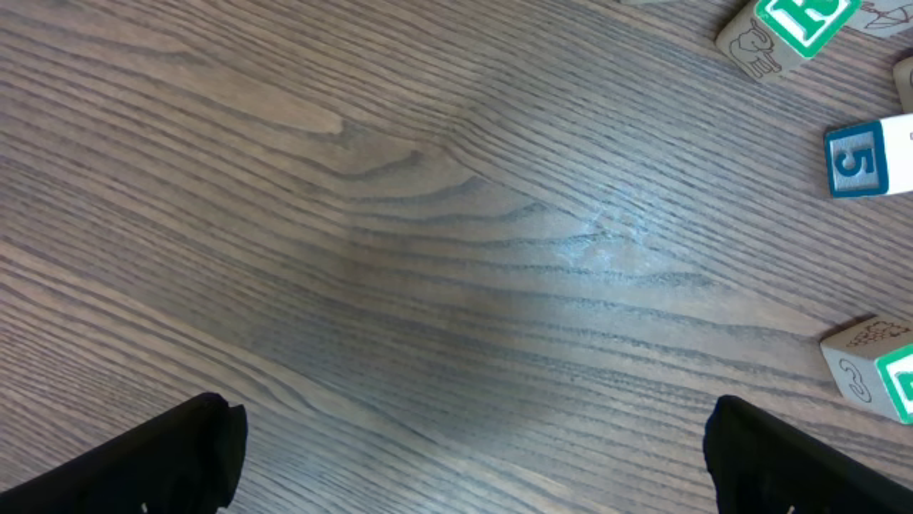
How far ahead along the tool axis is the tan block located at (870, 22) from the TCP in centimeters? Return JSON.
Answer: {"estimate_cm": 15.0}
How far past the fingertips, in the pointing direction, is the lettered block located at (866, 149) in centimeters? Return JSON.
Answer: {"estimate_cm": 11.4}
Report the horizontal and vertical correction that brings the gripper in line with the lettered block located at (866, 149). Give it in centimeters. Return JSON. Positive means left and up.
Answer: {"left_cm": -16.4, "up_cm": 3.1}
What's the horizontal offset of the tan block located at (870, 22) from the tool tip in this view in centimeters? Return JSON. Count left as positive.
Answer: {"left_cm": -17.6}
